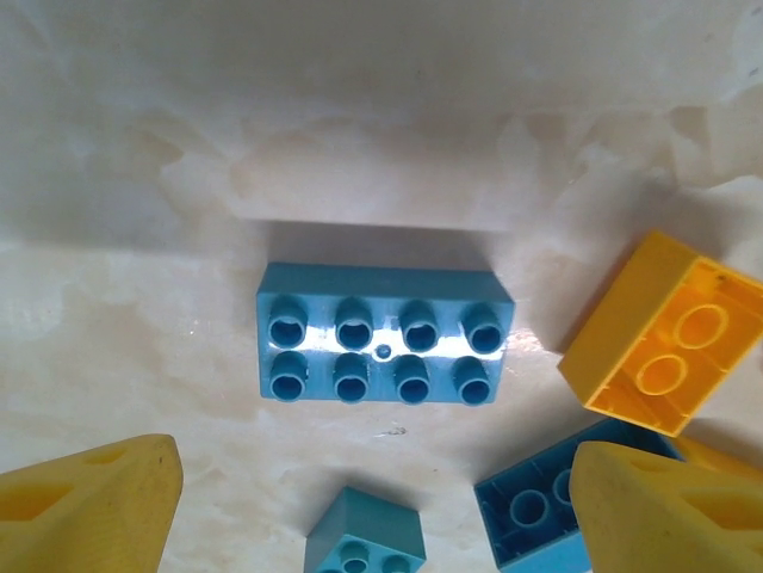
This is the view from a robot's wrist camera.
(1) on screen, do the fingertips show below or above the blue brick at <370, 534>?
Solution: above
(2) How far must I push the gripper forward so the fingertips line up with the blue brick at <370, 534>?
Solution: approx. 3.4 cm
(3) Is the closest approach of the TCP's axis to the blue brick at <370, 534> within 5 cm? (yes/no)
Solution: no
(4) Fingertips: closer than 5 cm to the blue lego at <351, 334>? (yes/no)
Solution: yes
